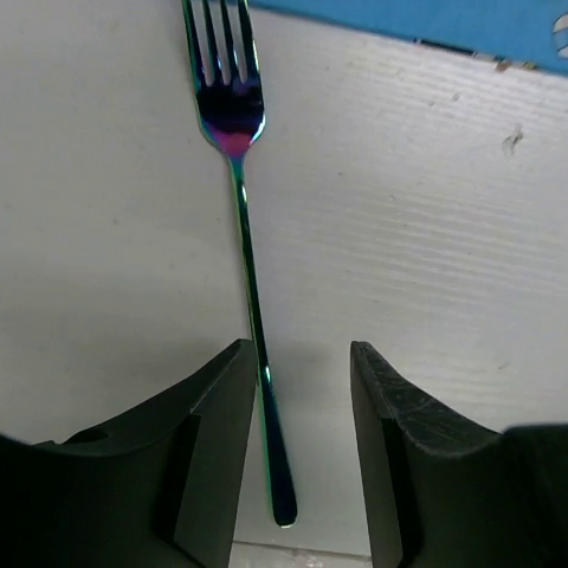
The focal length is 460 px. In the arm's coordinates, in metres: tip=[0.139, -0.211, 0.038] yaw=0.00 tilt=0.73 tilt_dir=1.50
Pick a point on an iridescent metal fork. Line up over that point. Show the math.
Iridescent metal fork: at (232, 109)
Spot straight below the gripper: (297, 318)
Offset right in the image ≈ -0.022 m
Offset up in the image ≈ 0.077 m
Image right, in the arm's axes = (cos(yaw), sin(yaw)) = (cos(0.00), sin(0.00)) = (1.000, 0.000)
Image up, in the arm's axes = (-sin(yaw), cos(yaw)) = (0.000, 1.000)
Move = offset right × image right + offset up × image up = -0.022 × (1.000, 0.000) + 0.077 × (0.000, 1.000) = (-0.022, 0.077) m
Goal = tip + move = (0.139, -0.211) + (-0.022, 0.077) = (0.117, -0.134) m
Distance to move = √((-0.022)² + 0.077²) = 0.080 m
Lined up before the move (within 0.02 m)? 0.080 ≥ 0.02, so no
